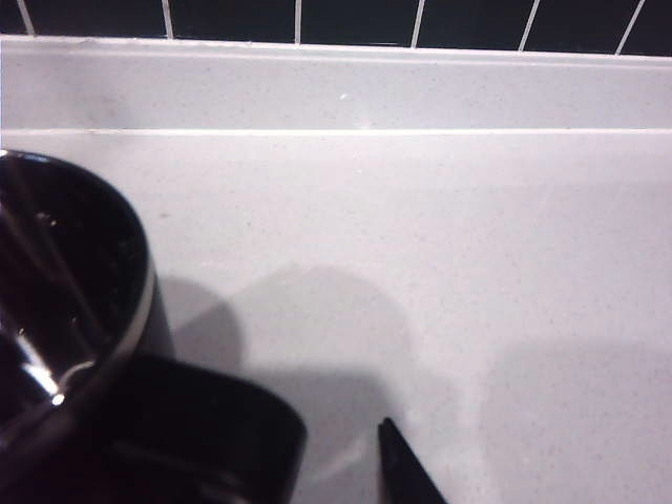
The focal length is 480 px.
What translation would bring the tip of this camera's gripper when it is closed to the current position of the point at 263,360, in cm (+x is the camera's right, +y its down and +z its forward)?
(-2.5, 1.0, 10.8)

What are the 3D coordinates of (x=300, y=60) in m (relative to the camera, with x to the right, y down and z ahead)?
(-0.026, -0.119, 0.300)

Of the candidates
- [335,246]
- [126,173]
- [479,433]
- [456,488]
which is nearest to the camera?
[456,488]

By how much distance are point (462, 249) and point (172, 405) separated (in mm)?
207

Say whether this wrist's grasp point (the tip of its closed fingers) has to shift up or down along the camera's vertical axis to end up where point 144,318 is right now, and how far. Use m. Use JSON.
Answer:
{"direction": "up", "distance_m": 0.025}

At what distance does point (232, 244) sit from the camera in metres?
0.251

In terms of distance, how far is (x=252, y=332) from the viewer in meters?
0.213

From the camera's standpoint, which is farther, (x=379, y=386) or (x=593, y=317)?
(x=593, y=317)

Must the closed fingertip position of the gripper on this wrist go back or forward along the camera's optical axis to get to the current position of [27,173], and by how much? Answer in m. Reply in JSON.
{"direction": "forward", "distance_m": 0.022}

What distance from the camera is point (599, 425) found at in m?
0.196

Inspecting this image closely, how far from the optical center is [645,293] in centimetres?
25.3

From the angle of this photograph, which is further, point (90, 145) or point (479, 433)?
point (90, 145)

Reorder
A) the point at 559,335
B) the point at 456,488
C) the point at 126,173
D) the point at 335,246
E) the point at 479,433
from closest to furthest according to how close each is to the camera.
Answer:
the point at 456,488
the point at 479,433
the point at 559,335
the point at 335,246
the point at 126,173

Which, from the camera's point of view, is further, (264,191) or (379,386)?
(264,191)

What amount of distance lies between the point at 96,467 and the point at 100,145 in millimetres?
267

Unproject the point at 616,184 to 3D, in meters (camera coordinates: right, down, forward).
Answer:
(0.186, -0.045, 0.325)

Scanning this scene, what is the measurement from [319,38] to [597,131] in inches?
8.98

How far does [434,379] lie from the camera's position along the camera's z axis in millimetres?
205

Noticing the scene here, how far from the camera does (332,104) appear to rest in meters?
0.323

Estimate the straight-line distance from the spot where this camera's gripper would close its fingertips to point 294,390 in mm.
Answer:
102

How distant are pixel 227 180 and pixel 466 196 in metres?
0.149

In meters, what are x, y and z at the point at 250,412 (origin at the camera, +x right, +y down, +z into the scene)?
(-0.016, 0.028, 0.084)

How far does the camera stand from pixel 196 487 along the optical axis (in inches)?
3.08

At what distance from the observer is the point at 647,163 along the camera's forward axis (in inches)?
13.72

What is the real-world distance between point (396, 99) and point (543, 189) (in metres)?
0.115

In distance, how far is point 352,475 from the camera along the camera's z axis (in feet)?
0.569

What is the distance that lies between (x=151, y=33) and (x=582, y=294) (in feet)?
0.933
